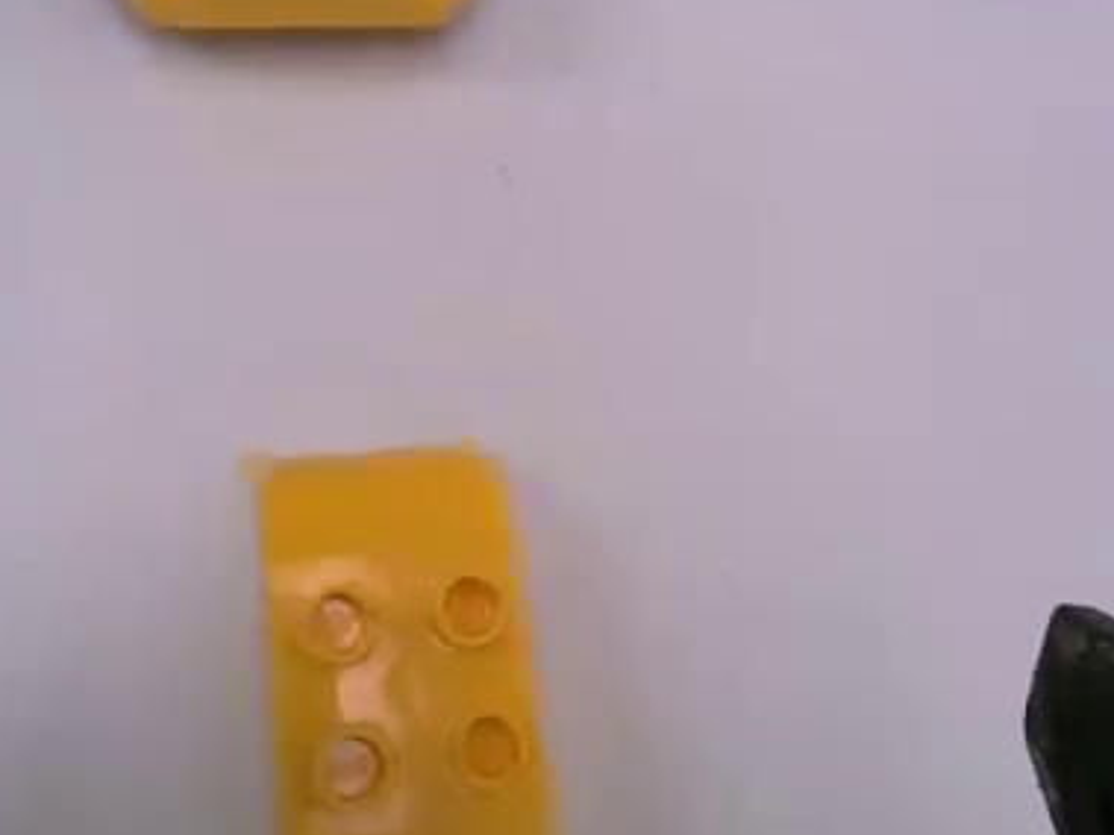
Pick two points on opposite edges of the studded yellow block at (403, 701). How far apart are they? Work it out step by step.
True size ≈ 3.0 cm
Edges: (275, 710), (536, 693)
Size in the image = √((536 - 275)² + (710 - 693)²) = 262 px
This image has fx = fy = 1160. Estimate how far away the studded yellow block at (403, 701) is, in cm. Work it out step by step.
Depth = focal length × true size / size in the image = 1160 × 3.0 / 262 = 13.3 cm
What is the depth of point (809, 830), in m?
0.161
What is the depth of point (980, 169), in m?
0.206
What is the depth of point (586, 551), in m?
0.168
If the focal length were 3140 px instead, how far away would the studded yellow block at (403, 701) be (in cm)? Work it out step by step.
Depth = focal length × true size / size in the image = 3140 × 3.0 / 262 = 36.0 cm
